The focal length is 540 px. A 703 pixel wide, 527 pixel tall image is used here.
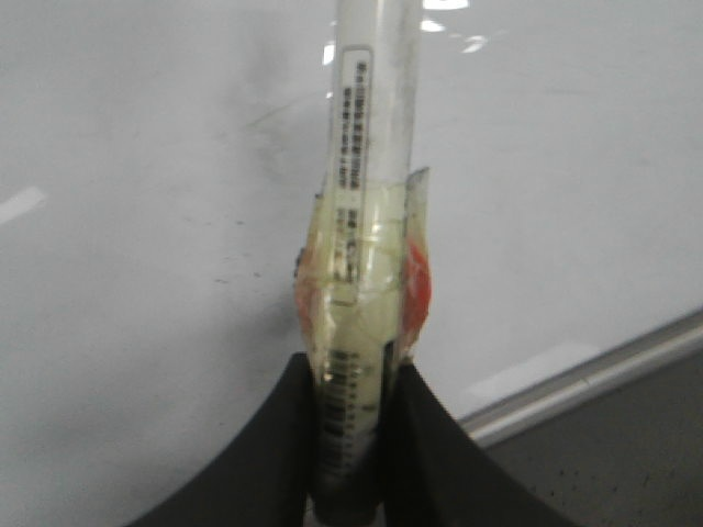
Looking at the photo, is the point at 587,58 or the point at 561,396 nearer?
the point at 587,58

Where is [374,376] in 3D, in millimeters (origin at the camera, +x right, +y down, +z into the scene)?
(4, 24, 95)

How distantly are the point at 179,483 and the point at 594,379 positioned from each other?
0.574ft

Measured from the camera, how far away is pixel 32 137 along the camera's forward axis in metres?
0.155

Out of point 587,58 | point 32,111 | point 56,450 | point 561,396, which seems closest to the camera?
point 32,111

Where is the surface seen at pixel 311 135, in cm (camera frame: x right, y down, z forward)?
(-1.3, -3.3, 16.8)

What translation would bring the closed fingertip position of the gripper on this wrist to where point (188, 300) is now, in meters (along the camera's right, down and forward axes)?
(-0.055, -0.013, 0.068)

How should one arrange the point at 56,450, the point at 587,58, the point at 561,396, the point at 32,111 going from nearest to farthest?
1. the point at 32,111
2. the point at 587,58
3. the point at 56,450
4. the point at 561,396

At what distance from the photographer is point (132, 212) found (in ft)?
0.552

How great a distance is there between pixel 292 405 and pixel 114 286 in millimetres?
110

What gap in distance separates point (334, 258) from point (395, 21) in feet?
0.131

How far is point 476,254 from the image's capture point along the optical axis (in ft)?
0.649

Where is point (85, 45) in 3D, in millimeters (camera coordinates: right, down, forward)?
(-72, -53, 147)

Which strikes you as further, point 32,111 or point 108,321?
point 108,321

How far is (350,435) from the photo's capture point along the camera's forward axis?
95mm

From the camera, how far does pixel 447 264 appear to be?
197mm

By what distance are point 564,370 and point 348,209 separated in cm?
17.6

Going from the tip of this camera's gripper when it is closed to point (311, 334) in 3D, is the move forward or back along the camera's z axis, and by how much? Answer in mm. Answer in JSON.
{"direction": "back", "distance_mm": 17}

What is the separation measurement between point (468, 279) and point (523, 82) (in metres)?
0.071

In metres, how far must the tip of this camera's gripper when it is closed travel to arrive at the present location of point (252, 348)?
0.088

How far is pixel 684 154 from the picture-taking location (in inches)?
7.76

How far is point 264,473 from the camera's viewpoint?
72mm

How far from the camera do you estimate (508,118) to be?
0.178m

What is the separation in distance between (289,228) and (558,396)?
0.456 feet

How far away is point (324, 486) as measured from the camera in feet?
0.318

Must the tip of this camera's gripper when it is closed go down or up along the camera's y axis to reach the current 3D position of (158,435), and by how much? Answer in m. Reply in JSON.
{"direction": "down", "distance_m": 0.039}
